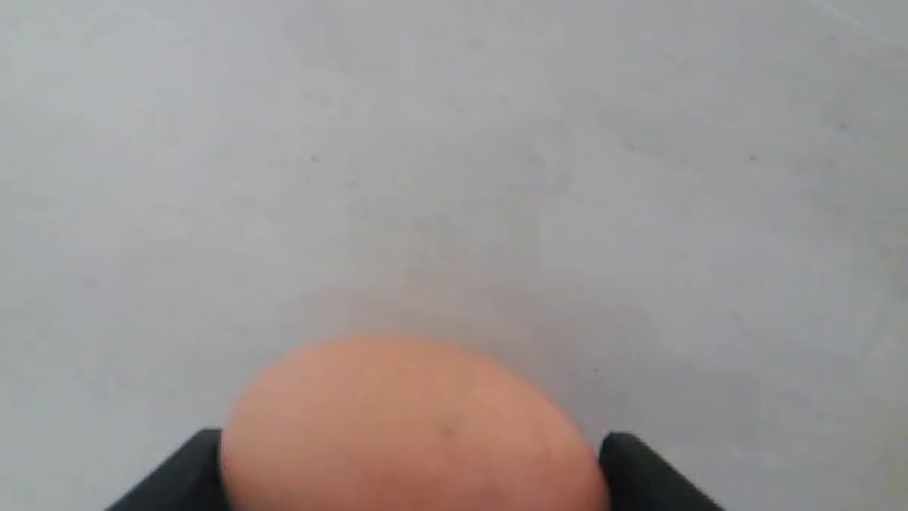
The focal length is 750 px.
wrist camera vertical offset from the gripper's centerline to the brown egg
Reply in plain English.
Measured in the wrist cam image, the brown egg's vertical distance from the end effector's aim line is 1.7 cm up.
